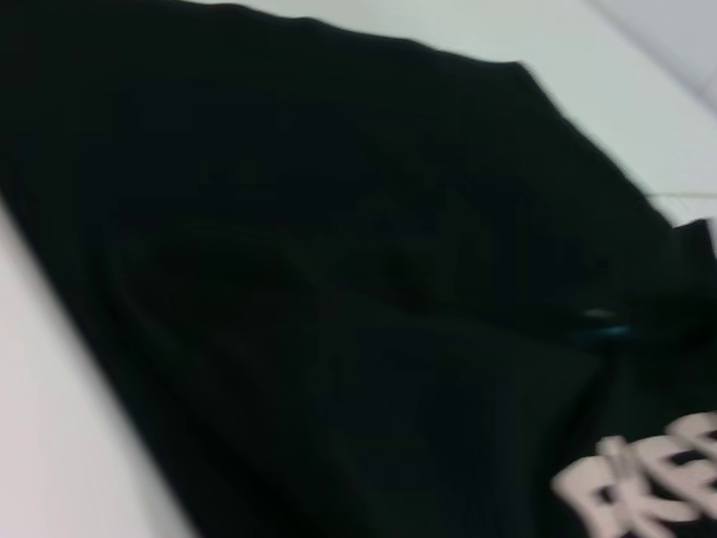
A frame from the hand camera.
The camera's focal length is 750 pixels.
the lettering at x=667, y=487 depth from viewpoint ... 14.6 inches
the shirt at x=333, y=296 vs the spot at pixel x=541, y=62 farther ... The spot at pixel x=541, y=62
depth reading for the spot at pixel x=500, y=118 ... 24.1 inches
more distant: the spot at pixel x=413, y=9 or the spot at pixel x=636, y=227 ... The spot at pixel x=413, y=9
